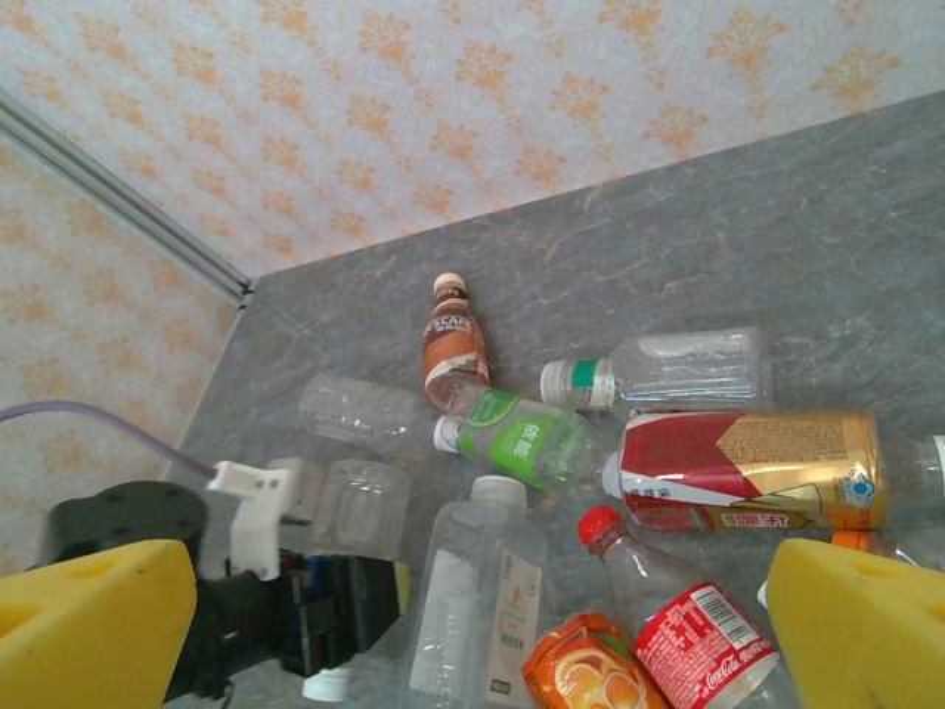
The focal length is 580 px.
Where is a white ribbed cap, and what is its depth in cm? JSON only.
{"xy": [490, 488], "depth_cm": 41.3}
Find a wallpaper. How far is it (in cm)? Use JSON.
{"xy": [300, 129], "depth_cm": 64.4}
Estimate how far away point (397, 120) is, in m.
0.60
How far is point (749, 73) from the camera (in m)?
0.48
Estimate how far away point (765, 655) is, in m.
0.29
